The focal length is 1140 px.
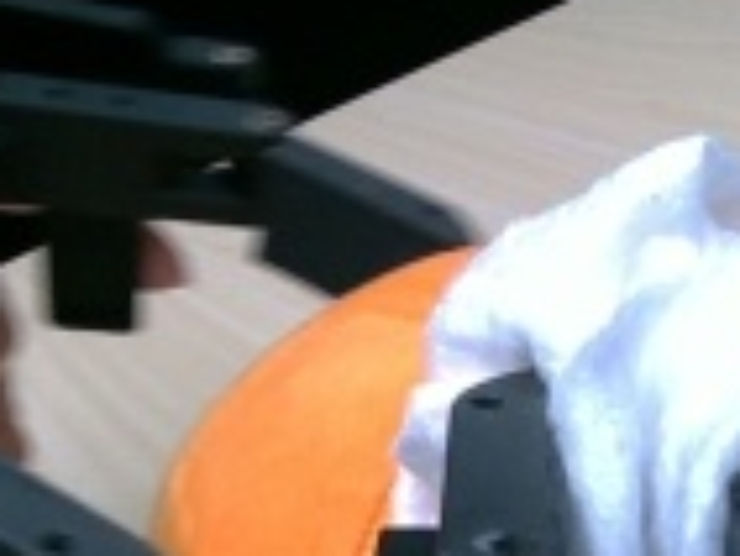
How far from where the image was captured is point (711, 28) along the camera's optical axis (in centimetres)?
58.2

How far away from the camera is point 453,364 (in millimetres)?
110

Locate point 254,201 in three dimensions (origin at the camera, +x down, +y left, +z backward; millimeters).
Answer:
(-13, 19, -200)

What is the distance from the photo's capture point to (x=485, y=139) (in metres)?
0.53

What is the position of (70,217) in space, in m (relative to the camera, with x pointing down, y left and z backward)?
(-0.010, 0.050, -0.203)

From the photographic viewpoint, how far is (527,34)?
0.65 m

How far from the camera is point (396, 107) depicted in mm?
592

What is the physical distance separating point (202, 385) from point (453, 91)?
0.832ft

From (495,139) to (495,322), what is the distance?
428mm

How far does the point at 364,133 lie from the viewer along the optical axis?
573 millimetres

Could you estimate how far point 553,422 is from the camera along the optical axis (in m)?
0.09

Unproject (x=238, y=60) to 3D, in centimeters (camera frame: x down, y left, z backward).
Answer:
(-4.0, 2.3, -21.9)

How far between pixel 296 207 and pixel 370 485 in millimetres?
93

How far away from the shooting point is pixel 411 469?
10.4 centimetres

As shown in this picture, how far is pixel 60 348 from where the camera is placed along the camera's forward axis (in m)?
0.45
